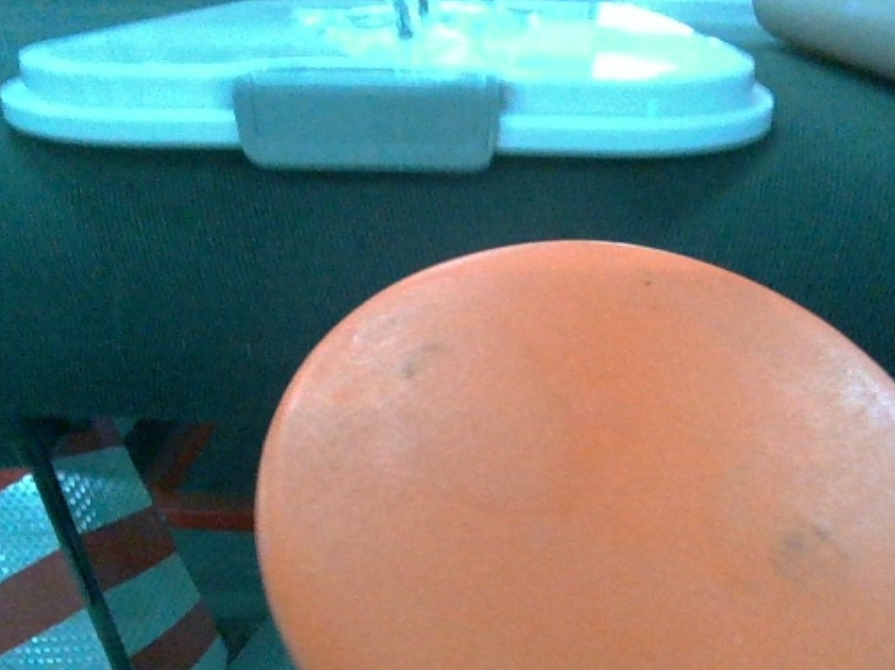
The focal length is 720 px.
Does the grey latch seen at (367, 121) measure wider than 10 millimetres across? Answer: yes
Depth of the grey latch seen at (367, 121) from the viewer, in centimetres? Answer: 16.5 centimetres
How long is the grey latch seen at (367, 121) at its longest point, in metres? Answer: 0.061 metres
